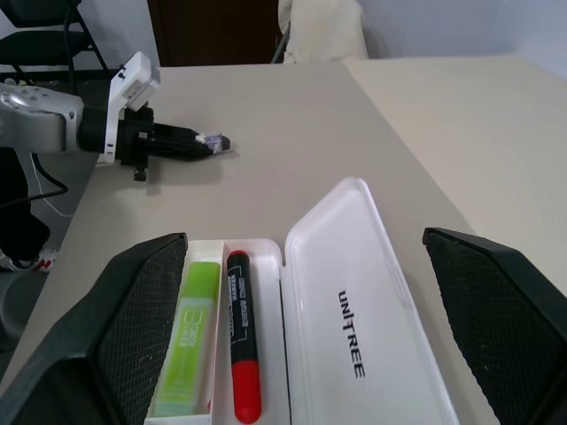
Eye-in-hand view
the case seen at column 355, row 301 depth value (mm) = 204
